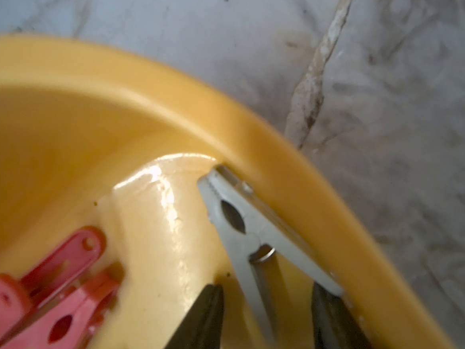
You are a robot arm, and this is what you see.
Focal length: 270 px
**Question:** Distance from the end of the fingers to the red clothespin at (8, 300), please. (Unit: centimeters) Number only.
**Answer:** 8.7

